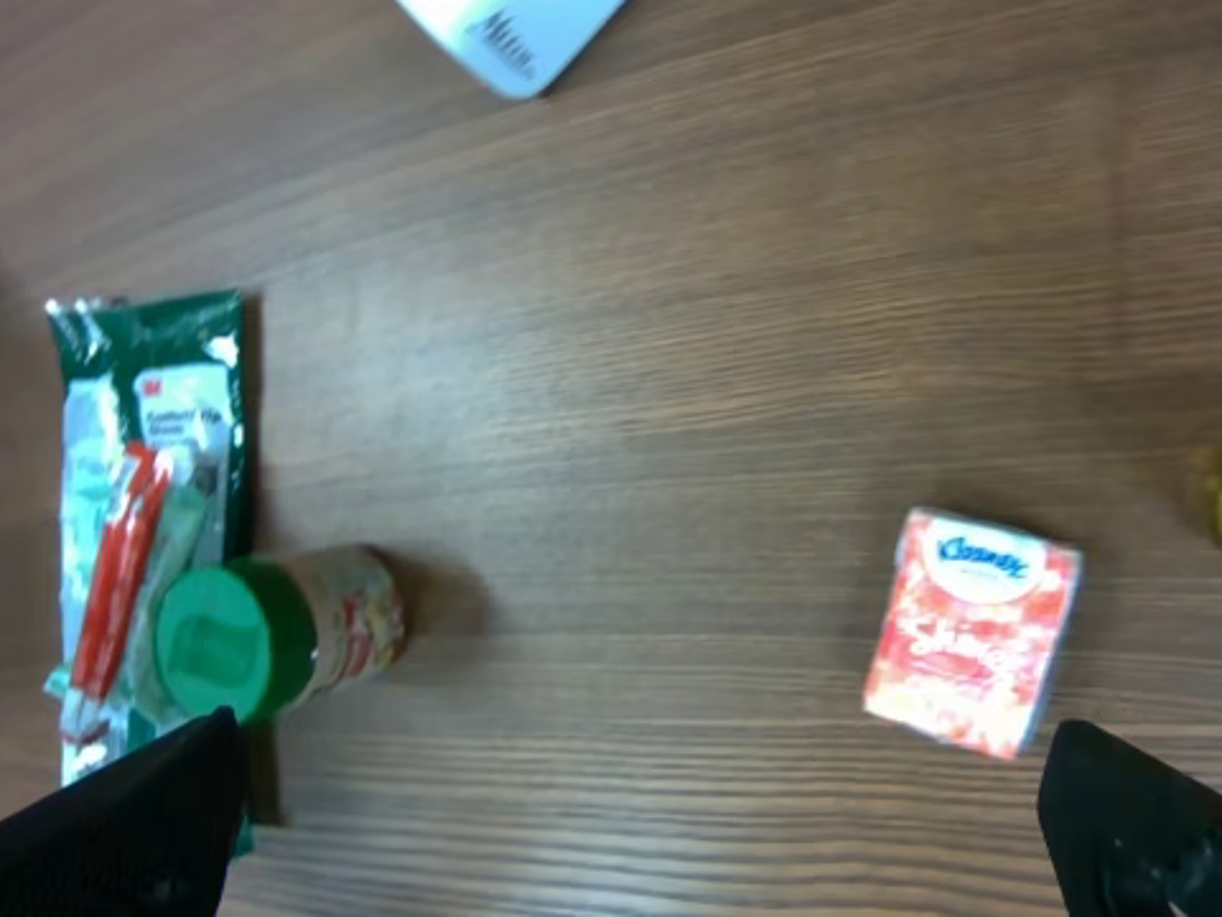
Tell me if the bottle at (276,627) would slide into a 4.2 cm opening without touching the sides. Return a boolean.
false
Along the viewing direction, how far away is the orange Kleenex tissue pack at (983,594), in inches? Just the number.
11
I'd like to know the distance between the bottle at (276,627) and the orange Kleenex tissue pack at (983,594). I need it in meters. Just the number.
0.26
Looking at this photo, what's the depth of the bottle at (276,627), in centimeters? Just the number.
32
